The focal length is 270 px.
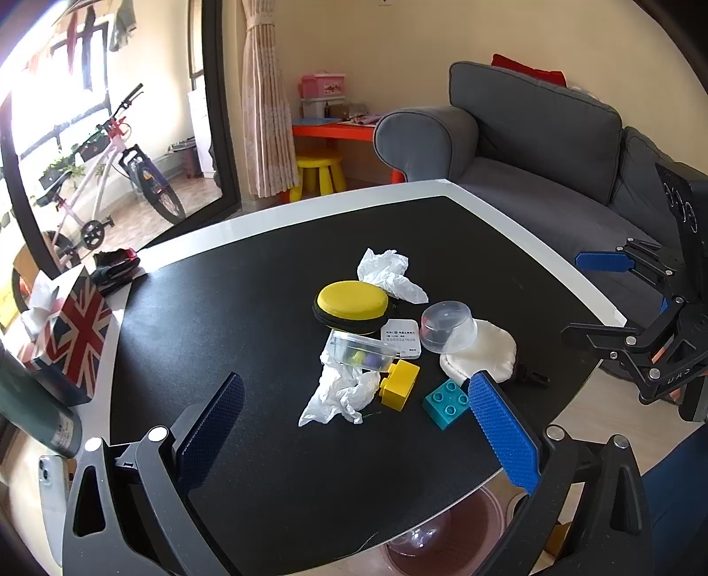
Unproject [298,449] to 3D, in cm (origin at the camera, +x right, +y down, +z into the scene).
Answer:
(-4.8, 12.1, 19.4)

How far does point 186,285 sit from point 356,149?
4.965 feet

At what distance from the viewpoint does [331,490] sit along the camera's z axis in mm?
170

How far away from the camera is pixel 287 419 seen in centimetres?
21.3

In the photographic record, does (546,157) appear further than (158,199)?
No

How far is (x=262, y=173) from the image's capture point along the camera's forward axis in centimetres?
117.6

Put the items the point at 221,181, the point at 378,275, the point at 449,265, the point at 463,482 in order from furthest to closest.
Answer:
1. the point at 221,181
2. the point at 449,265
3. the point at 378,275
4. the point at 463,482

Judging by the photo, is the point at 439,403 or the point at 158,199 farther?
the point at 158,199

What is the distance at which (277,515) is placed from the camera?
0.498 feet

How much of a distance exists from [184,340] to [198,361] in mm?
42

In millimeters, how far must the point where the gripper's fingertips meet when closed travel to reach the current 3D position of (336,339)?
87

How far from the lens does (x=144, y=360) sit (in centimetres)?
24.3

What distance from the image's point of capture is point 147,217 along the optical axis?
4.730ft

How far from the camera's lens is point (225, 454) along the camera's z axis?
18.4 centimetres

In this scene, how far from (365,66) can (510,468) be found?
1.741 meters

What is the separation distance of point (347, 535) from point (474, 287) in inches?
12.17

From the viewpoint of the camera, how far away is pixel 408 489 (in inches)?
6.71

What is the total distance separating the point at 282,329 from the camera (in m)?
0.284

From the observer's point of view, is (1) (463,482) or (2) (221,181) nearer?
(1) (463,482)

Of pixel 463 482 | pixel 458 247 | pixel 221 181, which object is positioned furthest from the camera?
pixel 221 181

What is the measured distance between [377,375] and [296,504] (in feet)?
0.419

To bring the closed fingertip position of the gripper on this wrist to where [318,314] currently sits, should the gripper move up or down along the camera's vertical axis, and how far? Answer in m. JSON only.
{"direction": "up", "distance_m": 0.022}

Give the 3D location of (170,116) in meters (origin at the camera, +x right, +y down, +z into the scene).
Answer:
(-1.366, -1.337, 1.279)

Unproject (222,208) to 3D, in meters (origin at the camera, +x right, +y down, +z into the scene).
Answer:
(-0.760, -0.519, 1.336)

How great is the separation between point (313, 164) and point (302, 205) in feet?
3.065

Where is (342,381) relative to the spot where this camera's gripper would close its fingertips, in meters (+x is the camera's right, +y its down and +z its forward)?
(-0.012, 0.030, 0.083)

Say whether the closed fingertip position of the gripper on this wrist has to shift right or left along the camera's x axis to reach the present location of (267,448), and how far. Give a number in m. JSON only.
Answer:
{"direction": "left", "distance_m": 0.074}
